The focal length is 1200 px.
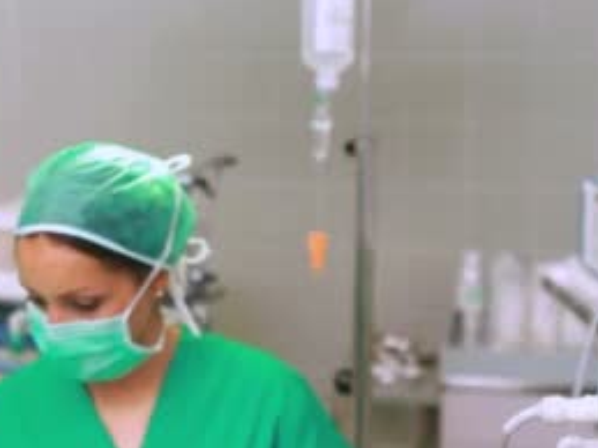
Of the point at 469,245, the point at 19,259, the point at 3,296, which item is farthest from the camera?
the point at 469,245

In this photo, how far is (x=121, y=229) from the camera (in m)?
1.39

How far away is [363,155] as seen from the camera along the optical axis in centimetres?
235

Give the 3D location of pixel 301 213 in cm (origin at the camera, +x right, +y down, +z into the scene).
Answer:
(1, -3, 307)

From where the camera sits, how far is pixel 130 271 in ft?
4.69

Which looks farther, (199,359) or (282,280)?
(282,280)

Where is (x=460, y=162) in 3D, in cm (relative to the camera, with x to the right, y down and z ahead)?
(40, -15, 299)

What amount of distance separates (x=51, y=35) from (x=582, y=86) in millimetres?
1349

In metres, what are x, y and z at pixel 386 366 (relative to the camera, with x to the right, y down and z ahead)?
(0.20, 0.33, 2.79)

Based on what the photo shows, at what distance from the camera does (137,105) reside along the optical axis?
3101 mm

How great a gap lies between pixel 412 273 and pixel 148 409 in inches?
65.1

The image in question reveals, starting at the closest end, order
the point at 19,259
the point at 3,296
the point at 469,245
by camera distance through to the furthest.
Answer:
the point at 19,259 → the point at 3,296 → the point at 469,245

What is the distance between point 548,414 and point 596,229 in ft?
5.06

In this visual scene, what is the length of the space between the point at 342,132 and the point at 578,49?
609 mm

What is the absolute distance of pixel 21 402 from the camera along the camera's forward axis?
4.78 ft

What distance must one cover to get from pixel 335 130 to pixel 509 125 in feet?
1.41

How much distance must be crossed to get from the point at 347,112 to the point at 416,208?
0.98 feet

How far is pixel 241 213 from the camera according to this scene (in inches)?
121

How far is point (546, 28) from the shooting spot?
115 inches

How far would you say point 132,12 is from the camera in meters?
3.07

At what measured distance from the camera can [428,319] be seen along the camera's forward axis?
304cm

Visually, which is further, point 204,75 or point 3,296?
point 204,75

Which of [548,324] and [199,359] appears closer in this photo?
[199,359]
